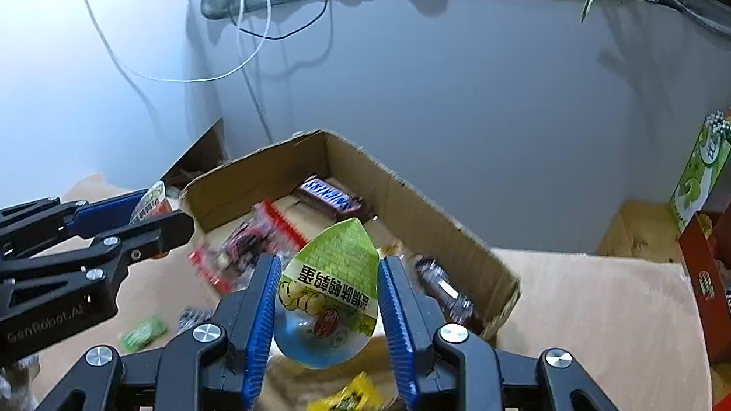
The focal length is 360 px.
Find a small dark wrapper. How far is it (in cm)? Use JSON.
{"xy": [317, 193], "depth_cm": 34.7}
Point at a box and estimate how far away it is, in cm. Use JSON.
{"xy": [217, 198], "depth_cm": 35.0}
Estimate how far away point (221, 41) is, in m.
0.721
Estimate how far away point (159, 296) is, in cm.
29.9
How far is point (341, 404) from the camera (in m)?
0.195
